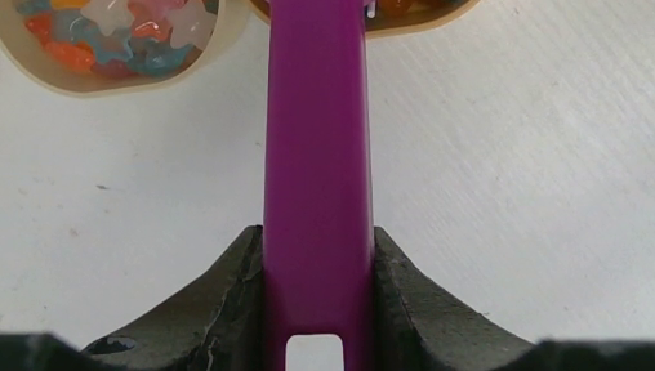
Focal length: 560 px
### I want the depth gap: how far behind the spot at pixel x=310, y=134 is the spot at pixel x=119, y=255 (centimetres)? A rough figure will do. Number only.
19

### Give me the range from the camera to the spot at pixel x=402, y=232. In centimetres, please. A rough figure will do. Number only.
27

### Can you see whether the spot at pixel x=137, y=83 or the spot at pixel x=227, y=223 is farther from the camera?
spot at pixel x=227, y=223

